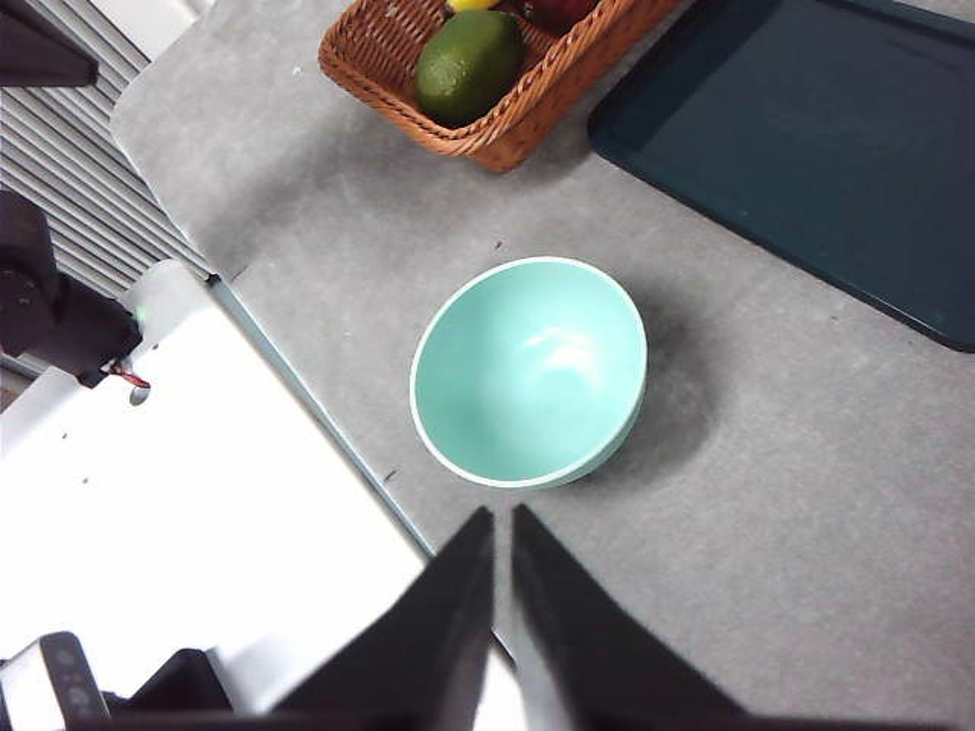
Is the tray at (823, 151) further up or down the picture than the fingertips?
The tray at (823, 151) is further up in the picture.

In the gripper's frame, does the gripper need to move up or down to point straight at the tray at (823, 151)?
Shift up.

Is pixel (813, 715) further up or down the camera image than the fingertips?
In the camera image, pixel (813, 715) appears further down.

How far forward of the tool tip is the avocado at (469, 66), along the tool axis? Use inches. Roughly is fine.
14 in forward.

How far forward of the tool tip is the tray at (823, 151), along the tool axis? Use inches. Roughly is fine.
11 in forward.

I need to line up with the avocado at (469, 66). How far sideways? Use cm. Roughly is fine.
Around 2 cm to the left.

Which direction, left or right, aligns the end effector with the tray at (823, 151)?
Right, I think.

